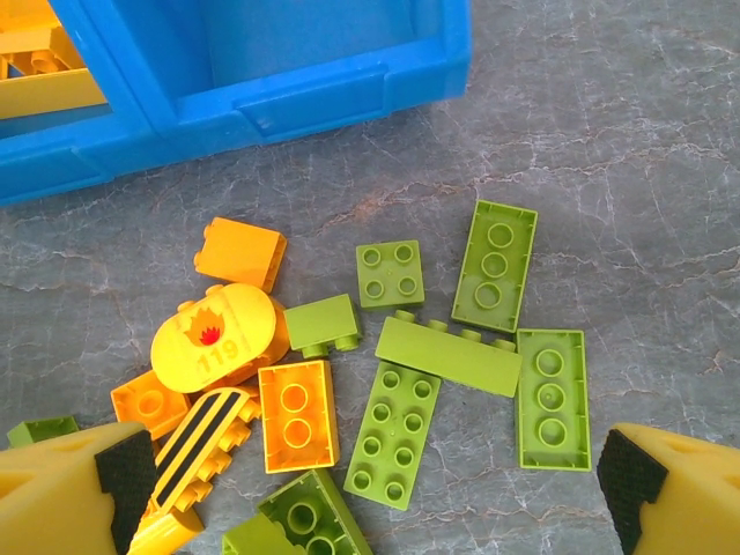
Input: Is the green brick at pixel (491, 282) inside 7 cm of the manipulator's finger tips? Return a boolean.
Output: False
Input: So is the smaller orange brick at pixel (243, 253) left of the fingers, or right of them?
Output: Left.
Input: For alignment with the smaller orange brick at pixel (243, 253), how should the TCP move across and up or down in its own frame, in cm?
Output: Left 6.9 cm / down 2.2 cm.
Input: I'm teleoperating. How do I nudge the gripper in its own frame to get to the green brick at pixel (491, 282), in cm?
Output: Right 5.8 cm / down 3.1 cm / forward 13.3 cm.
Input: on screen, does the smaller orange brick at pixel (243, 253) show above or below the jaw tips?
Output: Above.
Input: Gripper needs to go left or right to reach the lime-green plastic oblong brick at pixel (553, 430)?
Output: Right.
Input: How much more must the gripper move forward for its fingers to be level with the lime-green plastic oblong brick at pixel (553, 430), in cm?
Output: 9.0 cm.
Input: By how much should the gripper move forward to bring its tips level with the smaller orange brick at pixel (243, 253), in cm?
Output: 14.9 cm.
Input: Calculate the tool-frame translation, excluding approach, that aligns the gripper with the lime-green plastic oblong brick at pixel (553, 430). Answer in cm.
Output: Right 8.4 cm / down 8.7 cm.
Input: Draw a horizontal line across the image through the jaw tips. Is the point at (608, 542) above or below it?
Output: Below.
